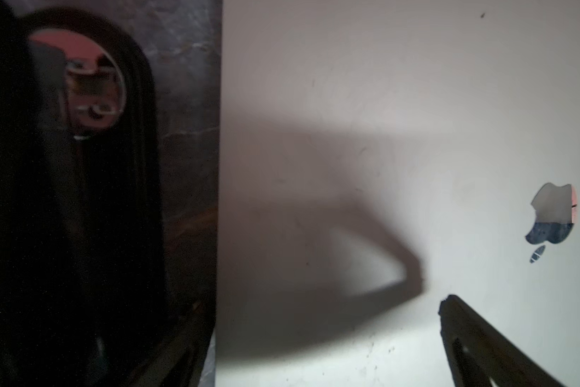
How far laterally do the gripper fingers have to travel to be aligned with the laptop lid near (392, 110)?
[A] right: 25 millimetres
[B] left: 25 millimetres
[A]
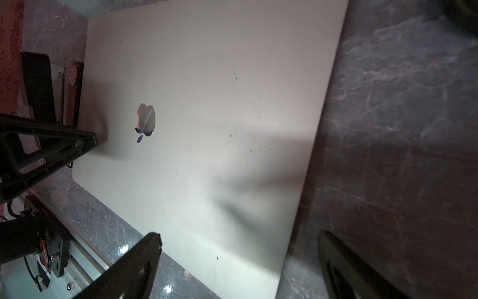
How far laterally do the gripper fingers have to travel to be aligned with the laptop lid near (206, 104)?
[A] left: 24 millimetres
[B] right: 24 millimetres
[A]
